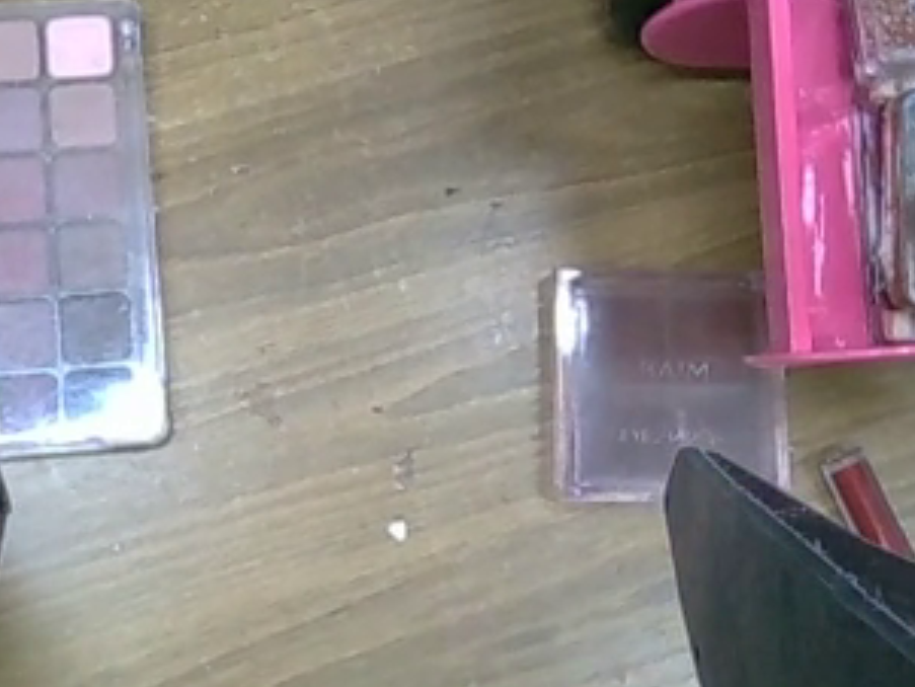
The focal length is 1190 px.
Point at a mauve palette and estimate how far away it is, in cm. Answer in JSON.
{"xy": [59, 214], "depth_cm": 33.8}
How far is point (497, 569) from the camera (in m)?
0.34
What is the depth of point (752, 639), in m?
0.12
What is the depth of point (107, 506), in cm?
32.9
